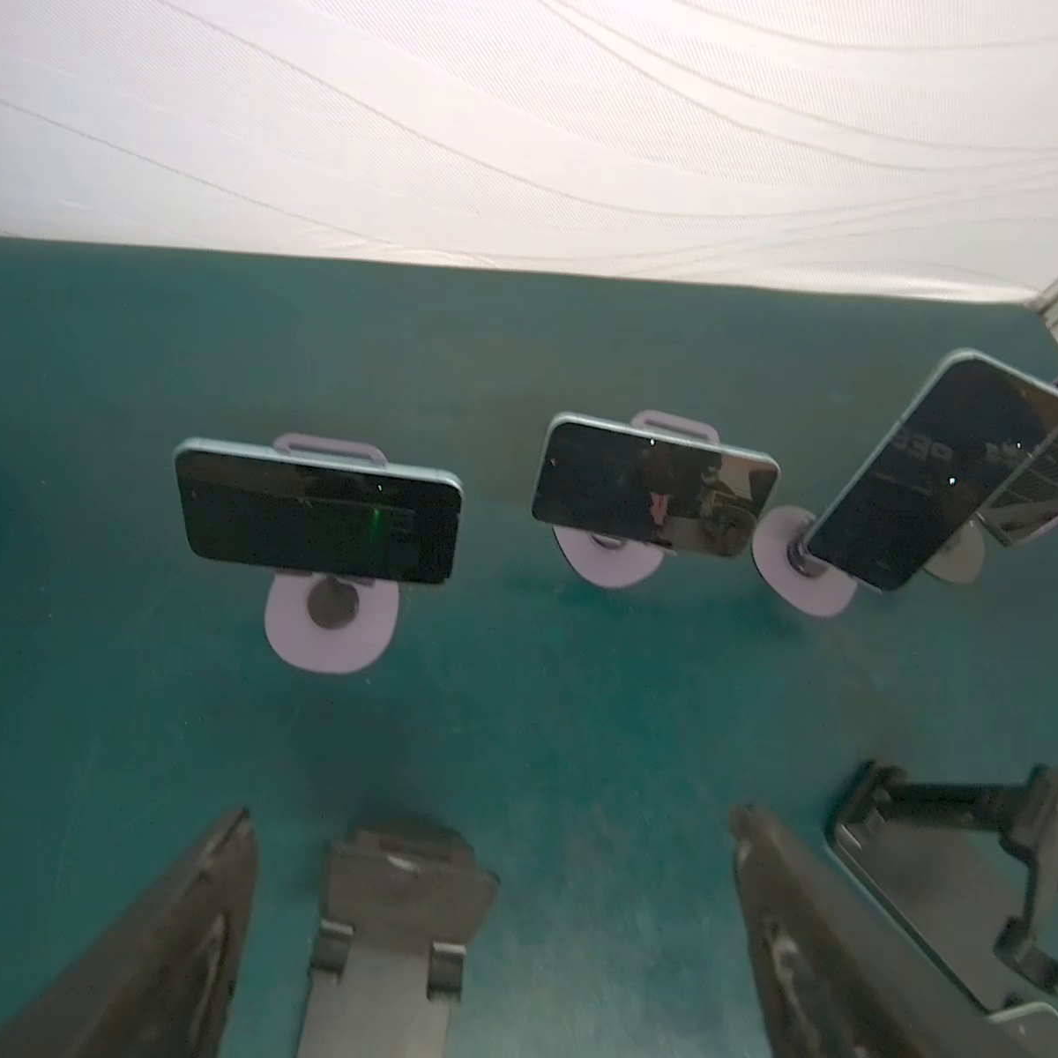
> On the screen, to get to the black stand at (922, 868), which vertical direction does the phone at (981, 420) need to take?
down
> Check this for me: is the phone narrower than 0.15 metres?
yes
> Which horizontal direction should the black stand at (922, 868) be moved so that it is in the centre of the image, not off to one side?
left
